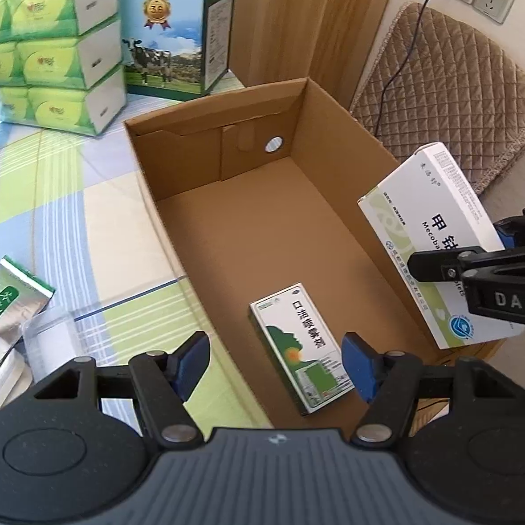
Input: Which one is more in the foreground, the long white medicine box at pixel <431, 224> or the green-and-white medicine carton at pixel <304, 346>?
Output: The long white medicine box.
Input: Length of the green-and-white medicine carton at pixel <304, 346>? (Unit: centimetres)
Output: 11.3 centimeters.
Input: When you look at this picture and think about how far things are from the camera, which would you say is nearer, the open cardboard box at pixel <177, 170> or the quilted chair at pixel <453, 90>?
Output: The open cardboard box.
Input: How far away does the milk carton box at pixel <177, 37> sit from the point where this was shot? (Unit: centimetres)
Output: 38.2 centimeters.
